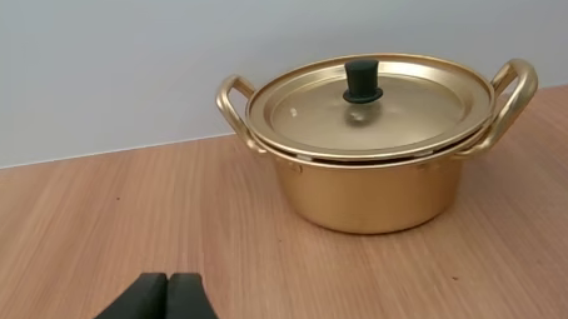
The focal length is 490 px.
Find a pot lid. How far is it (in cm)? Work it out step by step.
Position in the image: (377, 106)
Endpoints: (247, 112), (492, 102)
Size in pixels = √((492 - 247)² + (112 - 102)²) = 245 px
Actual size ≈ 16.0 cm
Distance = focal length · actual size / size in pixels = 490 · 16.0 / 245 = 32.0 cm
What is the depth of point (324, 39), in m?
0.45
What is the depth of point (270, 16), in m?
0.44
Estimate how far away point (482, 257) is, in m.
0.29
